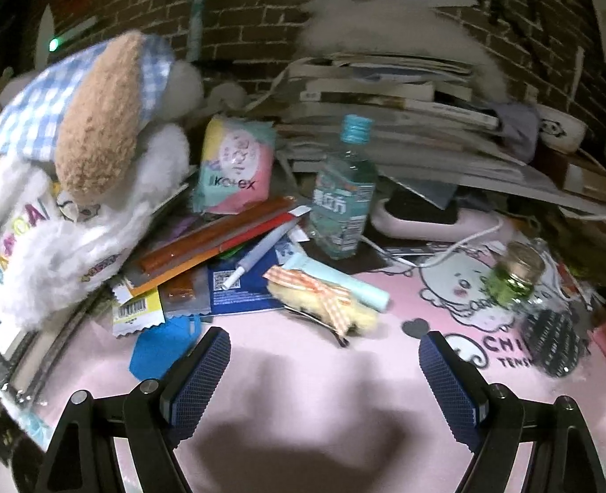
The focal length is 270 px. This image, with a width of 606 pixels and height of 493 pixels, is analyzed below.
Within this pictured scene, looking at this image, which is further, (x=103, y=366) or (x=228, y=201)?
(x=228, y=201)

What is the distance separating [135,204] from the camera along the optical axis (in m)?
0.14

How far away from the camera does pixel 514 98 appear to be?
43.8 cm

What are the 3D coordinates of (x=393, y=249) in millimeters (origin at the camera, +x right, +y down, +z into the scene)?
(83, 3, 242)

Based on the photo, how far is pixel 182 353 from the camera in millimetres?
139

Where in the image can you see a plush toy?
(77,169)

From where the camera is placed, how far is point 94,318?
144 millimetres

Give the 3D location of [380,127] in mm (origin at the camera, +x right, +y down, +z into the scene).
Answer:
(83, -132, 273)

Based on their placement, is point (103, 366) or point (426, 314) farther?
point (426, 314)

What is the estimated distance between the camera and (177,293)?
0.17 m

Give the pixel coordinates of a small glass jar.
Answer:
[517,276]

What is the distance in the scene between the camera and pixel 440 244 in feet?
0.85

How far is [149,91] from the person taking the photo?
0.468ft

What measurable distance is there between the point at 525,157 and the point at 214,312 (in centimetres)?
43.9

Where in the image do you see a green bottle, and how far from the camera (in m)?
(344, 191), 0.192 m

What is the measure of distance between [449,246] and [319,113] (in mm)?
219

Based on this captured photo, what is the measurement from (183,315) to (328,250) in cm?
12.4

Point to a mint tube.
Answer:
(344,282)

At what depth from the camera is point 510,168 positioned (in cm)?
24.1

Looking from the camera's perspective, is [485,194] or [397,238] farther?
[485,194]

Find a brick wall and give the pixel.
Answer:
(255, 1)

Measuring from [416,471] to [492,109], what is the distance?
1.310 feet

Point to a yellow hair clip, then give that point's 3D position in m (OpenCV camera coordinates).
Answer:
(321, 305), at (0.010, 0.032, 0.148)
